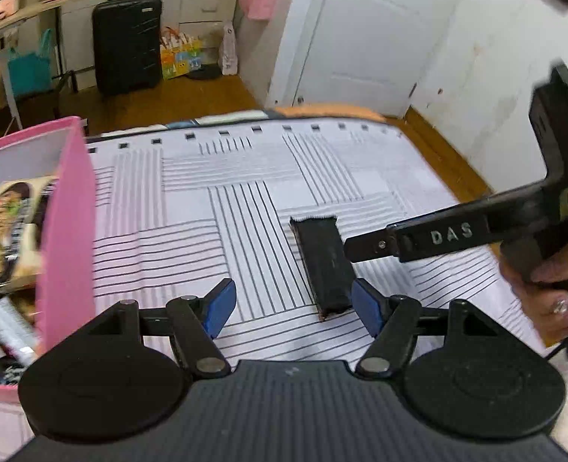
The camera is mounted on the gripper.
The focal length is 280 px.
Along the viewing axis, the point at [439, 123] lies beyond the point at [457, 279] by 1.085 m.
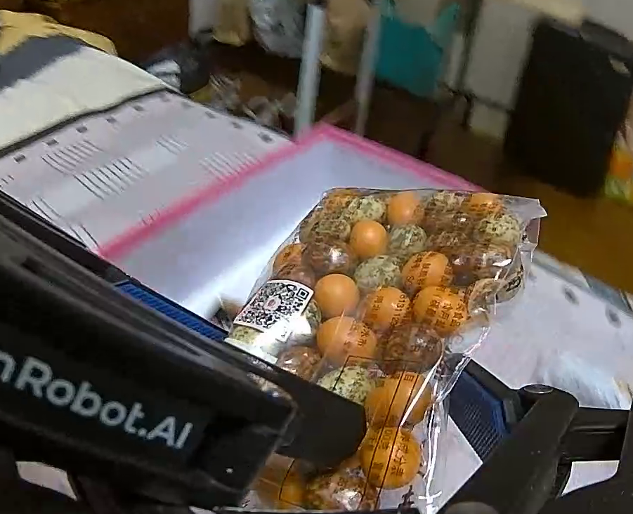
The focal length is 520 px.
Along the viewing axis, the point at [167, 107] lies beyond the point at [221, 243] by 0.304 m.
